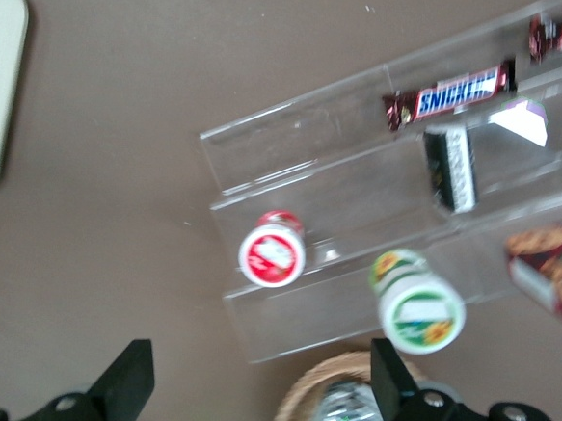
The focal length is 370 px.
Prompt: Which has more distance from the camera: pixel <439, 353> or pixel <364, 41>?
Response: Probably pixel <439, 353>.

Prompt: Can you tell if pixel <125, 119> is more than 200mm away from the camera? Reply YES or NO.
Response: YES.

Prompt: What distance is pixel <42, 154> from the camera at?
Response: I'd estimate 499mm.

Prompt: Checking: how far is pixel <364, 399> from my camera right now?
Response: Approximately 456mm.

